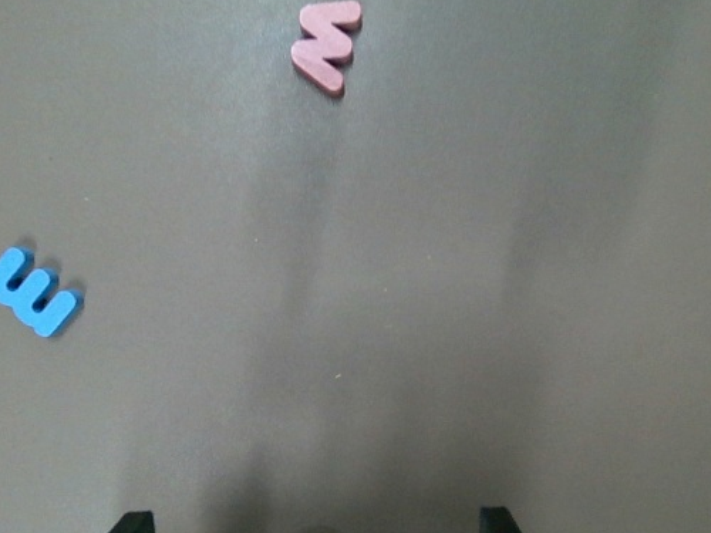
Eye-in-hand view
What's the left-right and up-down distance between where the gripper is pointing and the red zigzag letter?

0.1in to the right, 6.4in up

how far till the fingertips are even with the red zigzag letter

~3.0in

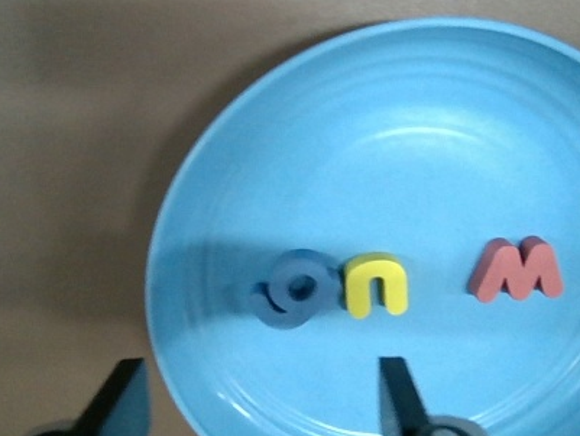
What's the left-right and up-down distance between where the gripper is pointing and the blue plate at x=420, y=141?

2.2in to the right, 2.6in up

how far till the fingertips are even with the blue plate

~1.9in

